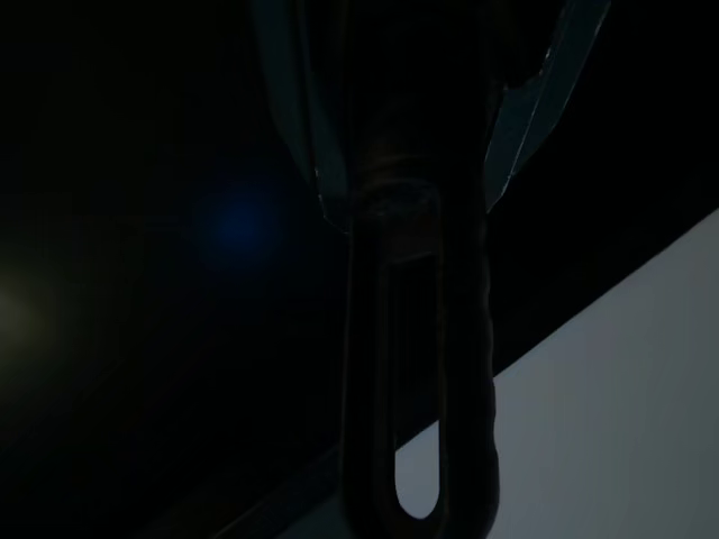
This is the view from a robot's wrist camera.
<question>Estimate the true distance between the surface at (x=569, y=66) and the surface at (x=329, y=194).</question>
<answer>40 mm.</answer>
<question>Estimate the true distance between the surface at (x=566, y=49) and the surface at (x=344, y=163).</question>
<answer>34 mm.</answer>
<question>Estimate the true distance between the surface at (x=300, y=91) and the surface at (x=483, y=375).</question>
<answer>47 mm.</answer>
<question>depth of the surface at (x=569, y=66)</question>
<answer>62 mm.</answer>
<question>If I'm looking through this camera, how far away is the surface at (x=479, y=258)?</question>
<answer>62 mm.</answer>
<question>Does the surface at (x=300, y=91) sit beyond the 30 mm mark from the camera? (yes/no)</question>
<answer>Yes.</answer>
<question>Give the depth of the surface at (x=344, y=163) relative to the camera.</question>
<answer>69 mm.</answer>
